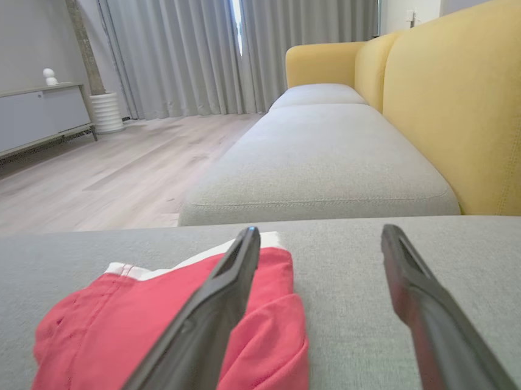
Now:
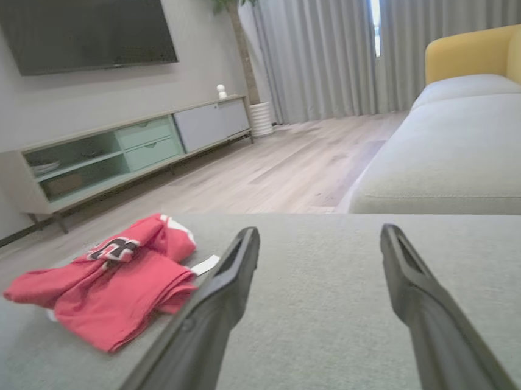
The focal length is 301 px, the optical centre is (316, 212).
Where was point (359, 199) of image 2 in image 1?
[186, 208]
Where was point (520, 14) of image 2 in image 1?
[366, 31]
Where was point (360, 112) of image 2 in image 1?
[226, 111]
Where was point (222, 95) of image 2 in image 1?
[51, 81]
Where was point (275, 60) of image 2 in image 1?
[124, 46]
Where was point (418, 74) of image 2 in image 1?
[281, 77]
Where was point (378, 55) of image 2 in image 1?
[242, 53]
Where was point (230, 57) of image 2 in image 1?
[61, 36]
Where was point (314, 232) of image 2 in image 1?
[96, 257]
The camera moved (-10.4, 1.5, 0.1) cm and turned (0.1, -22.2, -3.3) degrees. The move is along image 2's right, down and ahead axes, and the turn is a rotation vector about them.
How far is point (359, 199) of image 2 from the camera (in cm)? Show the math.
Match in image 1: (186, 208)
Lens distortion: small
With the camera's turn undone = (186, 208) rotated by (-0.1, 22.2, 3.3) degrees = (310, 205)
Parallax in x = 310 − 359 = -49 px
Pixels from centre = 310 − 316 = -6 px
Depth = (focal length × move right − pixels from centre × move ahead) ÷ parallax = (301 × (-10.4) − (-6) × 0.1) ÷ (-49) = (-3130.4 − (-0.6)) ÷ (-49) = -3129.8 ÷ (-49) = 63.9 cm
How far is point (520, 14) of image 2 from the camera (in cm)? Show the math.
Match in image 1: (366, 31)
Lens distortion: too large to triangulate
Depth ≈ 267.5 cm
